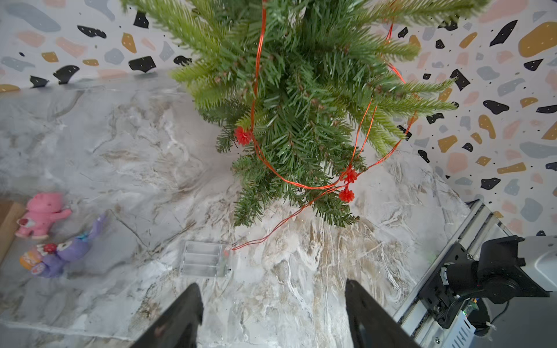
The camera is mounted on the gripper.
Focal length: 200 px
- In a list sorted by increasing x-coordinate, would an object exactly at the image centre come after or before the purple toy at (57, 256)?
- after
- From the camera's point of view, which way should the gripper move to reach the pink toy at (45, 215), left or right?
- left
